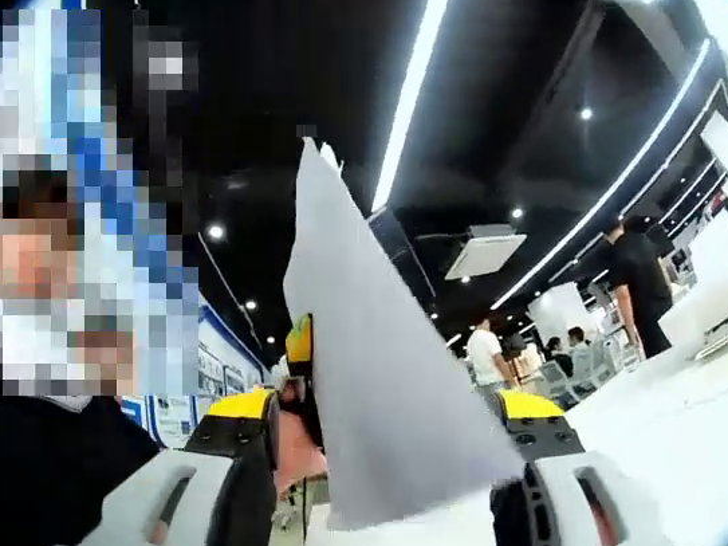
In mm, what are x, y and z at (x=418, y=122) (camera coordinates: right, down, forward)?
(451, -1280, 2135)

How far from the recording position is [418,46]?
3.909ft

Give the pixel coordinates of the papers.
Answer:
(376, 397)

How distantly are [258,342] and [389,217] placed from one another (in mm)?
4922

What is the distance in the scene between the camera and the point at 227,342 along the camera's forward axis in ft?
11.999

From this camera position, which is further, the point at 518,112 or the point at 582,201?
the point at 582,201

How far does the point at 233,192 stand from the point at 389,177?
1458 millimetres

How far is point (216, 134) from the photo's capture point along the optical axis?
1859 millimetres

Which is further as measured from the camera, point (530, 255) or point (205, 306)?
point (530, 255)

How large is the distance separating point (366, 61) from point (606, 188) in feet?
12.448

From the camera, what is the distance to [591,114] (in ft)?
6.385

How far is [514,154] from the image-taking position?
2.481m

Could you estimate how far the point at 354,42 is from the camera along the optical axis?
1.472m

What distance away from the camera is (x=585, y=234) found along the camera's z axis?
392.1 centimetres

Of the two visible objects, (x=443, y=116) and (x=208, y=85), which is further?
(x=443, y=116)

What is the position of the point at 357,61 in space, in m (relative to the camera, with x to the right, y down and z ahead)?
(-0.076, -1.510, 1.607)

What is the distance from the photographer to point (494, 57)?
5.191 ft

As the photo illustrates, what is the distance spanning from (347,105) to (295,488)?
11.065 ft
